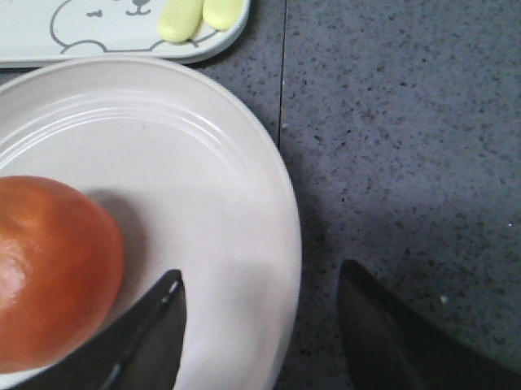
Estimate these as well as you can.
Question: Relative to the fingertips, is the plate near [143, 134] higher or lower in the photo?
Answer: In the photo, the plate near [143, 134] appears higher than the fingertips.

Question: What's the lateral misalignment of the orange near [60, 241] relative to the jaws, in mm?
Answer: Close to 66 millimetres left.

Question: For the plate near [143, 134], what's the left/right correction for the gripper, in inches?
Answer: Roughly 2.3 inches left.

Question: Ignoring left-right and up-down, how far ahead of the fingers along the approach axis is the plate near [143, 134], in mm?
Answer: It's 94 millimetres.

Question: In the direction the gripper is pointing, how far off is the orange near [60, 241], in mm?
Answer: 18 millimetres along the approach axis.

